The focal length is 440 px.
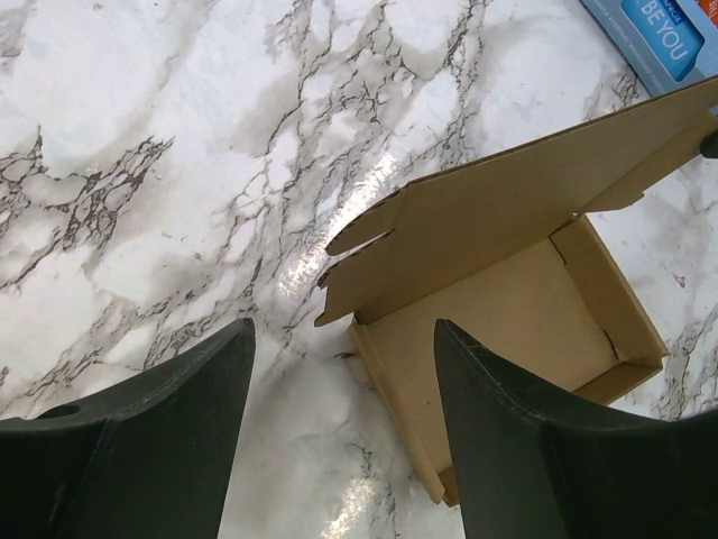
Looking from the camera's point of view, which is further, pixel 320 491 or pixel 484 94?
pixel 484 94

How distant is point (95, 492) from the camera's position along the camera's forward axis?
6.2 centimetres

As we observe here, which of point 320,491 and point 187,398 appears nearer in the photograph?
point 187,398

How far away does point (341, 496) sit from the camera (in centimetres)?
19.8

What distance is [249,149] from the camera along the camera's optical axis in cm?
22.3

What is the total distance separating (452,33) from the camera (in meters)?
0.27

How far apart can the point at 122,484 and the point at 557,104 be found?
29.4cm

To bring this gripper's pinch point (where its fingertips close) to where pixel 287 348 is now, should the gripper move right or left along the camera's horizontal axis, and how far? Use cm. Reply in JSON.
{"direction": "left", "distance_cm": 2.9}

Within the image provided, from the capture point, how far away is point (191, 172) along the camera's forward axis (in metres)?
0.21

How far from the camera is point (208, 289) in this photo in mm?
205

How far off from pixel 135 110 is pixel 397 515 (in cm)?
23.1

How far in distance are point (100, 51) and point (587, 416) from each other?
26.0 centimetres

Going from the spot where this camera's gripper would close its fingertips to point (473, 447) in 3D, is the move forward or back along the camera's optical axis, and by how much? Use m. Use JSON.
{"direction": "back", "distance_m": 0.050}

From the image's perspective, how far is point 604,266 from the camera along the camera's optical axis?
0.752 ft

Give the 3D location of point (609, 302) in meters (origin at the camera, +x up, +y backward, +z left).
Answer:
(-0.015, -0.234, -0.133)

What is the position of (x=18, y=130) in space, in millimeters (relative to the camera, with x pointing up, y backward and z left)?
(67, -201, 159)

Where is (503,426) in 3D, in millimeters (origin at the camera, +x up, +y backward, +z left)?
(-27, -79, -26)

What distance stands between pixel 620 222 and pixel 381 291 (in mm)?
179

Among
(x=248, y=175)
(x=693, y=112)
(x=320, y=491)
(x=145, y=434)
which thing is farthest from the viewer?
(x=248, y=175)

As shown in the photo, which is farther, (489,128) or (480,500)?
(489,128)

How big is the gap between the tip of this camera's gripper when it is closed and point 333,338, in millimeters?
65

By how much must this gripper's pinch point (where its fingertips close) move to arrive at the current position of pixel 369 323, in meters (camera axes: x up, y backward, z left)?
(-0.005, -0.066, -0.010)

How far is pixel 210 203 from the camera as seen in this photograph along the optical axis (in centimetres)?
21.3

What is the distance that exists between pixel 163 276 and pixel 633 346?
24.1cm

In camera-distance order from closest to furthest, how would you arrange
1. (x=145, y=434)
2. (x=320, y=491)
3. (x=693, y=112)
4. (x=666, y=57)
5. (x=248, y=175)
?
1. (x=145, y=434)
2. (x=693, y=112)
3. (x=320, y=491)
4. (x=248, y=175)
5. (x=666, y=57)

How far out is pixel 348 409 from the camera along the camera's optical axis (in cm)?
20.7

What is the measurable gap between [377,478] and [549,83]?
253mm
